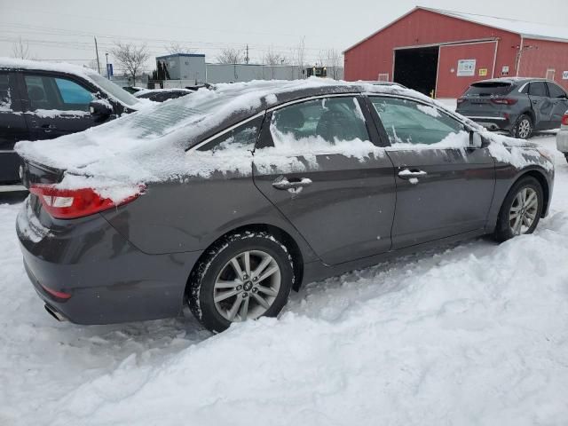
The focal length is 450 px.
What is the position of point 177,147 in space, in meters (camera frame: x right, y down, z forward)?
(-0.62, -0.38, 2.59)

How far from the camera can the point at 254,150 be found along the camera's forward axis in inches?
110

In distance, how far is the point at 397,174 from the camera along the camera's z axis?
3.29m

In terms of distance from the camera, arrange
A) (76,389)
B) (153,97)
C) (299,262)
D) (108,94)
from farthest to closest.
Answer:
(153,97)
(108,94)
(299,262)
(76,389)

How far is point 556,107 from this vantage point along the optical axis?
38.9ft

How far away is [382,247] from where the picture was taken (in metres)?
3.35

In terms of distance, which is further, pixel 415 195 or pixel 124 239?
pixel 415 195

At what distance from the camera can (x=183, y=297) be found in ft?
8.70

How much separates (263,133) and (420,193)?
136 cm

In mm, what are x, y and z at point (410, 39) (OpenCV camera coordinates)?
(8327, -11424, 29406)

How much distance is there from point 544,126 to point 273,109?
36.6 ft

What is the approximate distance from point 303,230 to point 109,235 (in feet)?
3.95

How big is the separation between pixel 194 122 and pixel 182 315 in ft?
3.97

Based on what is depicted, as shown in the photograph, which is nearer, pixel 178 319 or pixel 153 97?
pixel 178 319

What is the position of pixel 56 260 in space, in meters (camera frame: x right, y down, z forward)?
(-1.18, 0.25, 2.32)

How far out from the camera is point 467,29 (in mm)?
25859

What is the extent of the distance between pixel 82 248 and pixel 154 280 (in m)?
0.42

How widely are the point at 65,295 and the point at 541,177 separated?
424cm

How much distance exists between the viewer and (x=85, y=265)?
233cm

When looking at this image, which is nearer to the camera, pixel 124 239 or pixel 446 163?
pixel 124 239

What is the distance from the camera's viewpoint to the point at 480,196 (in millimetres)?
3832

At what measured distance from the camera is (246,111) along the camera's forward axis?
2.80m

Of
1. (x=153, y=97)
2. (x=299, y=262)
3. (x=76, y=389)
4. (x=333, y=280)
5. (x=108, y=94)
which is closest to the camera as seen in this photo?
(x=76, y=389)
